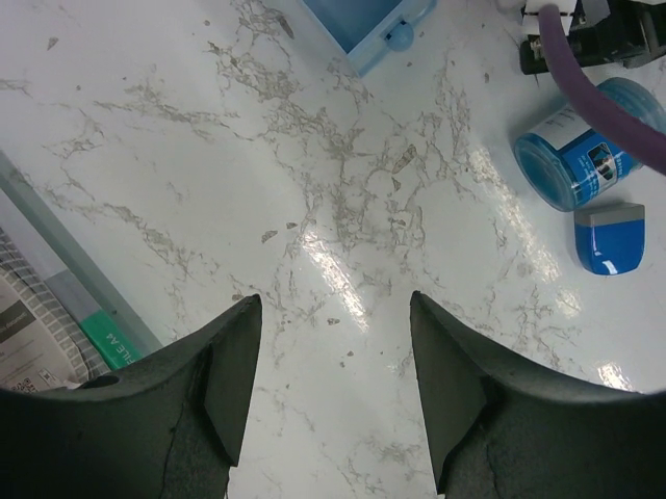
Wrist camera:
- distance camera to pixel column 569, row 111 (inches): 10.6
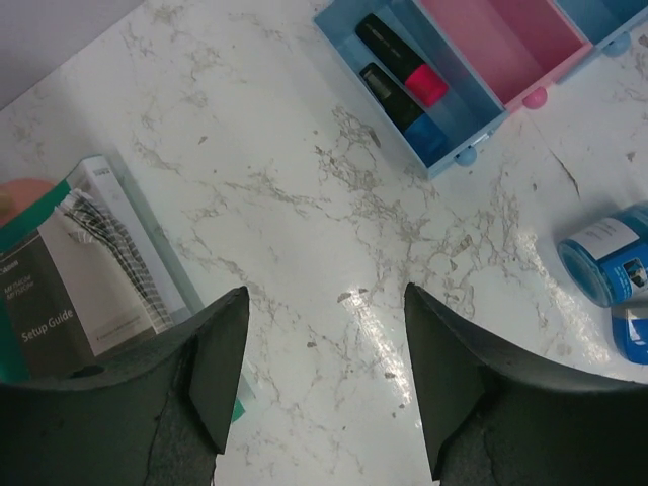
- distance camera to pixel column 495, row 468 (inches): 2.8
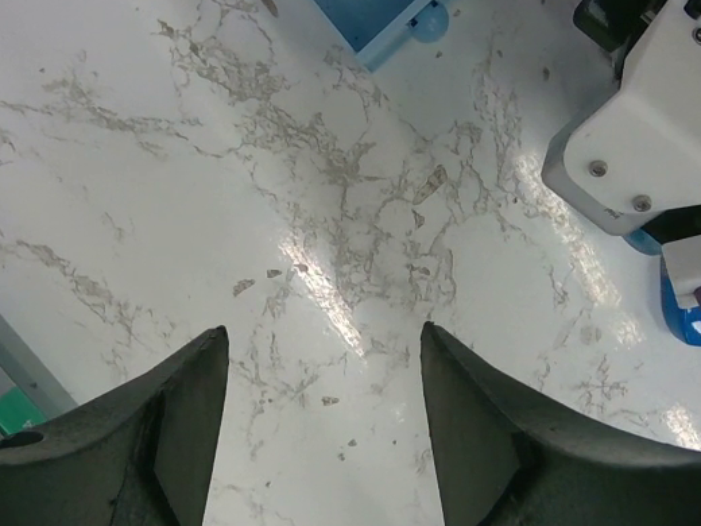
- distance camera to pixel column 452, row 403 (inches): 4.3
